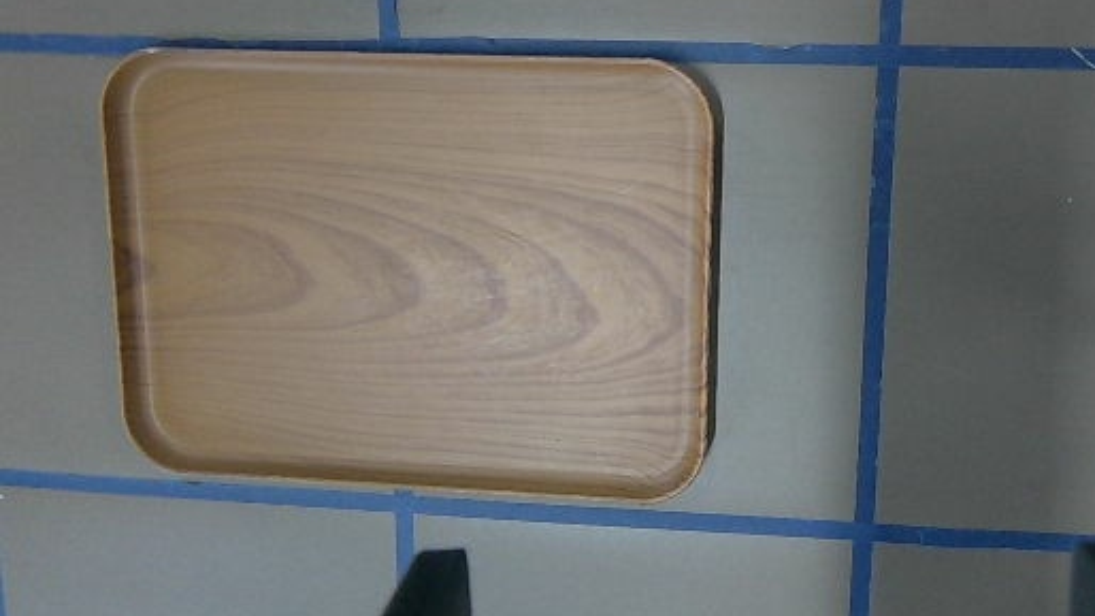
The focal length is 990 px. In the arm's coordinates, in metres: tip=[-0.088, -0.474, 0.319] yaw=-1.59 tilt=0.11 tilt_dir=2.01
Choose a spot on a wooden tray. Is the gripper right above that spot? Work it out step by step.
Wooden tray: pixel (418, 271)
Spot straight below the gripper: (780, 231)
Gap right in the image ≈ -0.183 m
Gap up in the image ≈ -0.023 m
Image right, in the arm's axes = (cos(yaw), sin(yaw)) = (cos(-1.59), sin(-1.59)) = (-0.019, -1.000)
Image up, in the arm's axes = (-sin(yaw), cos(yaw)) = (1.000, -0.019)
Move = gap right · image right + gap up · image up = -0.183 · (-0.019, -1.000) + (-0.023) · (1.000, -0.019) = (-0.020, 0.183) m
Target = tip + move = (-0.088, -0.474) + (-0.020, 0.183) = (-0.108, -0.291) m
Distance to move = √((-0.020)² + 0.183²) = 0.184 m
Lined up (within 0.02 m)? 0.184 ≥ 0.02, so no
